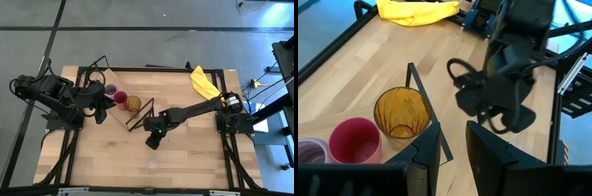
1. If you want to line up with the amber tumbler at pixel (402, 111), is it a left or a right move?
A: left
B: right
A: left
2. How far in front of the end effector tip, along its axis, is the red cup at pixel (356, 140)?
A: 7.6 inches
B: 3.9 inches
A: 7.6 inches
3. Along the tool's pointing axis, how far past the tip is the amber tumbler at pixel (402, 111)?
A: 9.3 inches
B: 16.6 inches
A: 9.3 inches
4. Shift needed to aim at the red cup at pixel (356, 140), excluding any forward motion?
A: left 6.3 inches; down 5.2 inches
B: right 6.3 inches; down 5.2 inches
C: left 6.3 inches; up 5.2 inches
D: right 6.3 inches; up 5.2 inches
A: left 6.3 inches; down 5.2 inches
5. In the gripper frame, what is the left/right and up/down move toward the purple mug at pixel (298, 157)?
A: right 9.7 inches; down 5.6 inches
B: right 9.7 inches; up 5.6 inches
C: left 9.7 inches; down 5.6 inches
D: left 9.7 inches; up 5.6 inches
C: left 9.7 inches; down 5.6 inches
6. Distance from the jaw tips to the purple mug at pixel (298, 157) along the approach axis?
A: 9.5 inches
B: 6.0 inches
B: 6.0 inches
